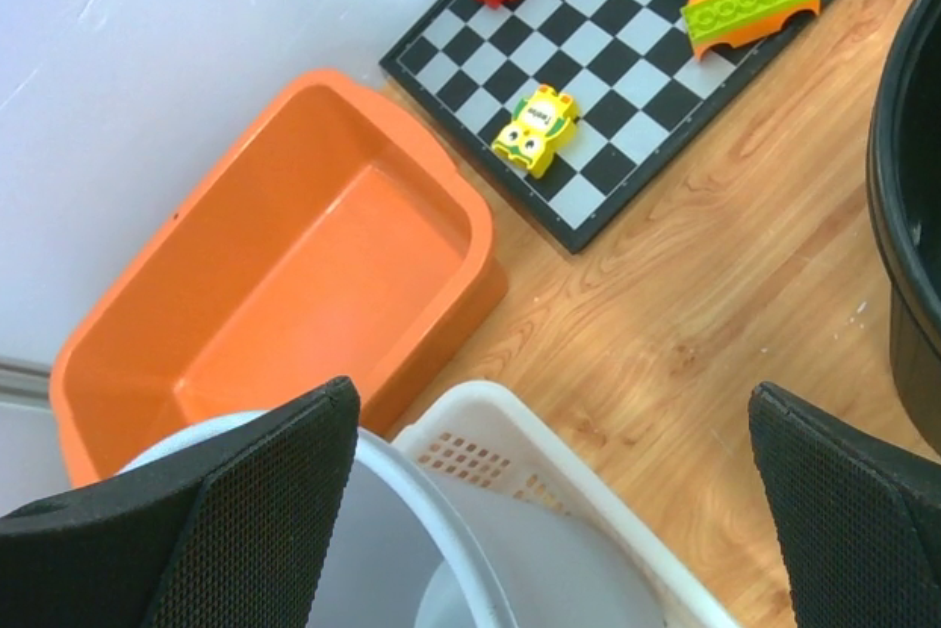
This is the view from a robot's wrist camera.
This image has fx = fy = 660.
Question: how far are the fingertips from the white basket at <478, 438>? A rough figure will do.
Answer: ~12in.

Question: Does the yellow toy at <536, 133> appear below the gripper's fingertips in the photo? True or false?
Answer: False.

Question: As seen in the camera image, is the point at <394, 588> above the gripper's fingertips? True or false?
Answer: False.

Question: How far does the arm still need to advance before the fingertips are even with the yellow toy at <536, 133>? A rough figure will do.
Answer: ~15in.

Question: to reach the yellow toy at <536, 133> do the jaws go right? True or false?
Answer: False.

